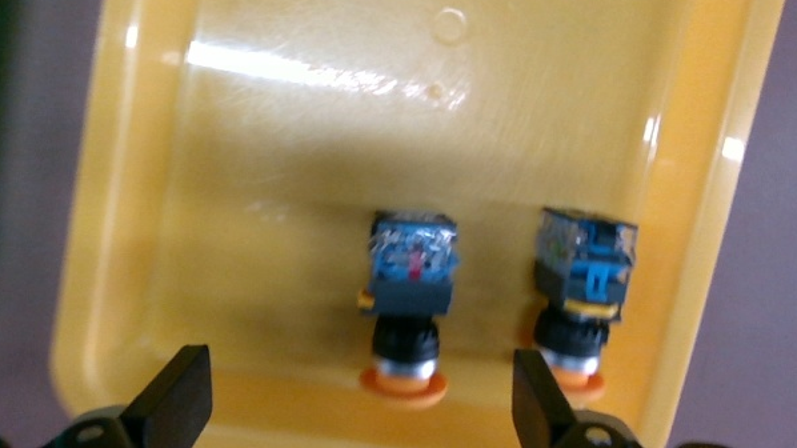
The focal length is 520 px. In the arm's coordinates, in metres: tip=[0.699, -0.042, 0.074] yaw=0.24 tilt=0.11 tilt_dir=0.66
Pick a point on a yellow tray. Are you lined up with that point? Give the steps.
Yellow tray: pixel (304, 52)
Going straight down, the gripper lands at: (360, 308)
Offset right in the image ≈ -0.022 m
Offset up in the image ≈ 0.108 m
Image right, in the arm's axes = (cos(yaw), sin(yaw)) = (cos(0.24), sin(0.24)) = (0.971, 0.238)
Image up, in the arm's axes = (-sin(yaw), cos(yaw)) = (-0.238, 0.971)
Move = offset right × image right + offset up × image up = -0.022 × (0.971, 0.238) + 0.108 × (-0.238, 0.971) = (-0.047, 0.100) m
Target = tip + move = (0.699, -0.042) + (-0.047, 0.100) = (0.652, 0.058) m
Distance to move = √((-0.047)² + 0.100²) = 0.110 m
Lined up (within 0.02 m)? 0.110 ≥ 0.02, so no
